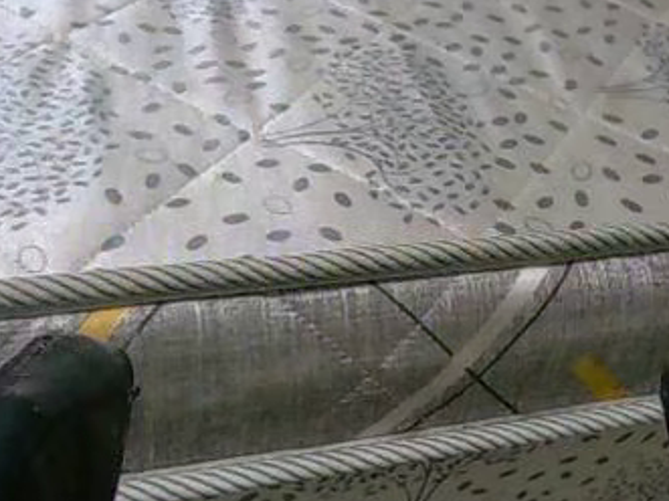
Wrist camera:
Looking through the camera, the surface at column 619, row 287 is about three hundred six millimetres away.
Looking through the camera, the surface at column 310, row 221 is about two hundred ninety-seven millimetres away.
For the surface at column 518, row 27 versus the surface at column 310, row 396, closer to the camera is the surface at column 310, row 396.
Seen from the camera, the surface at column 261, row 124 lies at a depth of three hundred thirty-one millimetres.
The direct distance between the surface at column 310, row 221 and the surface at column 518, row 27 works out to one hundred seventy-four millimetres.
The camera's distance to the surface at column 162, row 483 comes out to two hundred eighty-three millimetres.
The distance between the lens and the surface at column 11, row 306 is two hundred fifty-four millimetres.
